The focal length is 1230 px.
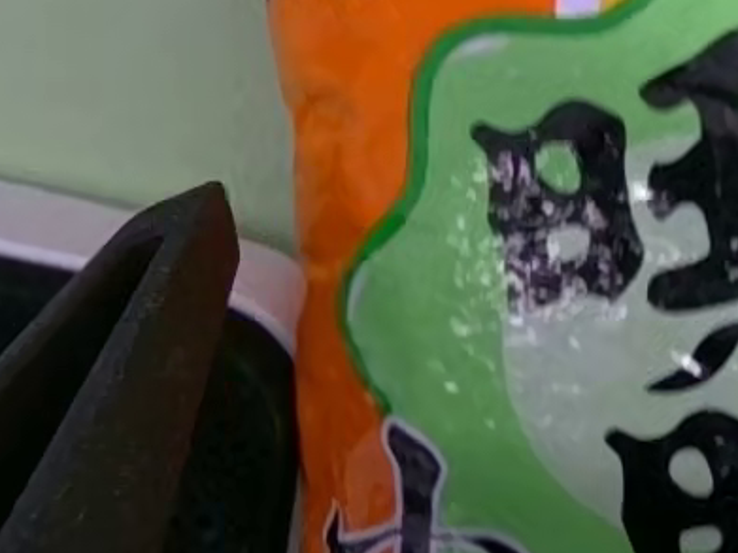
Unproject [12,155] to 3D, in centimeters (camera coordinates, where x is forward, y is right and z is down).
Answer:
(17.2, -4.6, -1.6)

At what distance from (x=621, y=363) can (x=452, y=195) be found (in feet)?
0.074

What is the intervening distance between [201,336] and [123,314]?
0.065ft

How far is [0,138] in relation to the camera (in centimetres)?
17.2

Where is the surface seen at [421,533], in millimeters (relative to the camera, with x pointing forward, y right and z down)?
(122, 6, 25)

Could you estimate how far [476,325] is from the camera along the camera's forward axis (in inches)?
4.59

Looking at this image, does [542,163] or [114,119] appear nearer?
[542,163]

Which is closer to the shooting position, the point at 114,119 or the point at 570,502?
the point at 570,502

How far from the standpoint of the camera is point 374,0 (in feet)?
0.388

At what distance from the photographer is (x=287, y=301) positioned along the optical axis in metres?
0.150

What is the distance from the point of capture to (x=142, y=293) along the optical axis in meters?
0.105

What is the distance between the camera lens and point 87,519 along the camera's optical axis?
8.9 cm

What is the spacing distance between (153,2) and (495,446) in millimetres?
78

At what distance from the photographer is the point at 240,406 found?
137 millimetres

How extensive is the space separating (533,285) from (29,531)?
5.1cm

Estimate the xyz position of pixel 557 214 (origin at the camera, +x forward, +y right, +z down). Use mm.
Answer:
(113, 18, -6)

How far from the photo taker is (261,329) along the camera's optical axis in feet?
0.465

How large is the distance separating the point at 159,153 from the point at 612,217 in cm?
7.5

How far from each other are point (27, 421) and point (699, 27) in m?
0.065

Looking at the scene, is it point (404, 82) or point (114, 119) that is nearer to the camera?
point (404, 82)

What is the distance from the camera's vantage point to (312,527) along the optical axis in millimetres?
136
